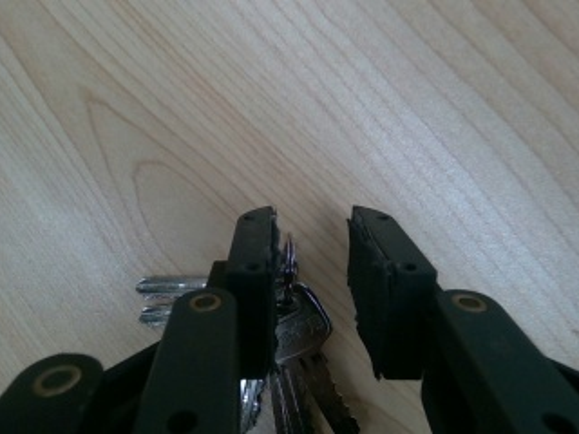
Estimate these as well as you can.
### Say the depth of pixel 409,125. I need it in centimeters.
Around 12.0 centimeters.

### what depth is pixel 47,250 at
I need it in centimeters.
Roughly 12.9 centimeters from the viewpoint.

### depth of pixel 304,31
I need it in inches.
About 4.8 inches.

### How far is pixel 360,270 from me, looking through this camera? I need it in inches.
Somewhere near 3.5 inches.

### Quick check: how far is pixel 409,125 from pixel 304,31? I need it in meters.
0.044 meters or so.

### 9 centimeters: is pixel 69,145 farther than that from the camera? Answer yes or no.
yes

